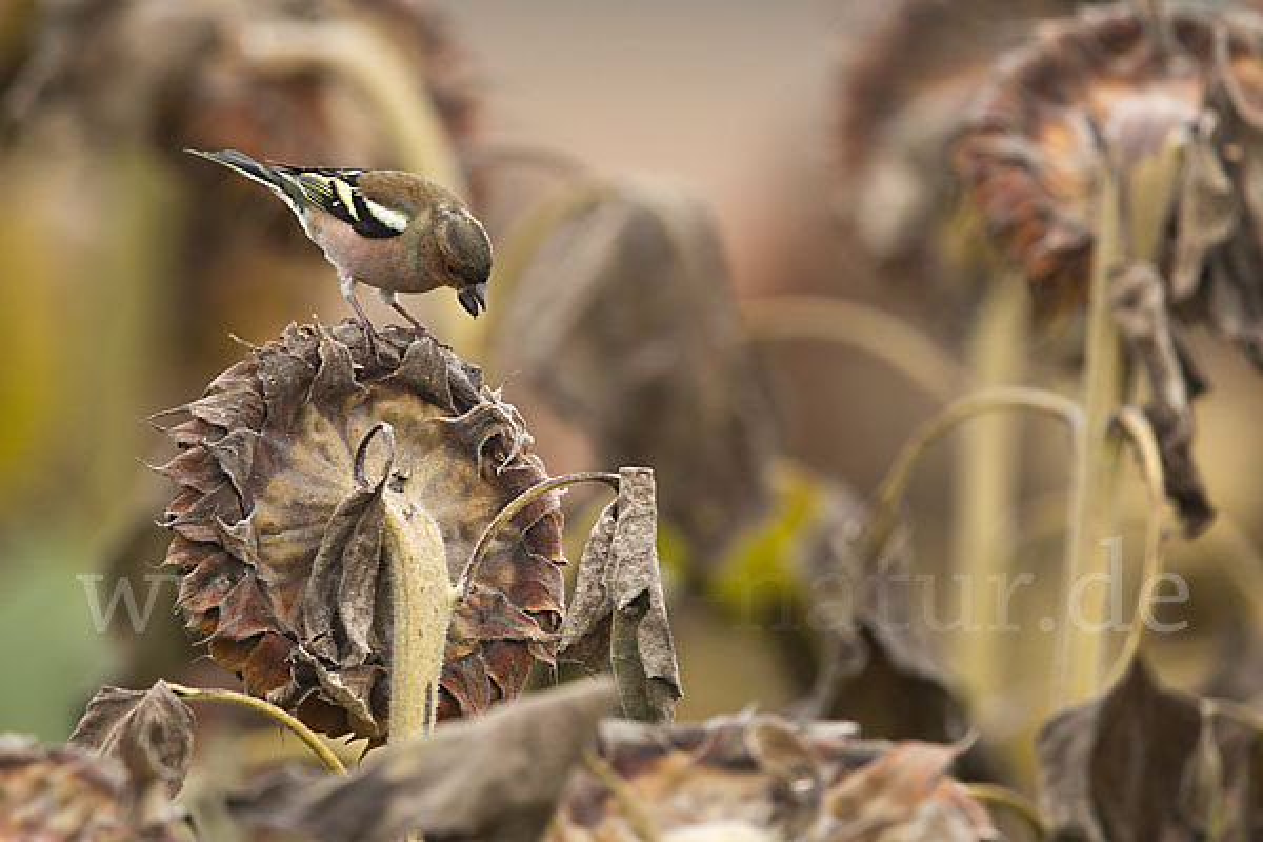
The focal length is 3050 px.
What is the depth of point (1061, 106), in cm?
182.5
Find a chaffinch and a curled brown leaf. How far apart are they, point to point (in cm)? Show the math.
Chaffinch: pixel (382, 230), depth ≈ 132.1 cm
Curled brown leaf: pixel (626, 605), depth ≈ 129.1 cm
Gap in the image plane ≈ 19.2 cm
Depth gap = 132.1 - 129.1 = 3.0 cm
Total distance = √(gap in the image plane² + depth gap²) = √(19.2² + 3.0²) = 19.4 cm
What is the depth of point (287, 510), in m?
1.288
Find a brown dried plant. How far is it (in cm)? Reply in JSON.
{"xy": [331, 533], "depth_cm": 127.1}
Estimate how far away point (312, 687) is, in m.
1.284
